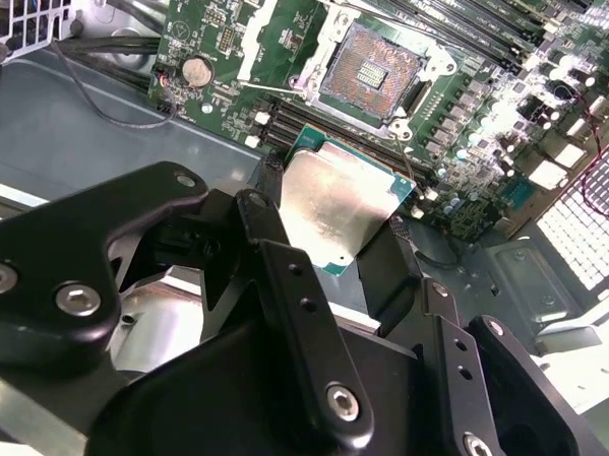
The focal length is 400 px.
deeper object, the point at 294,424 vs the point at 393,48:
The point at 393,48.
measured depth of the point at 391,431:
7 centimeters.
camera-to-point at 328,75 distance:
28 centimeters.
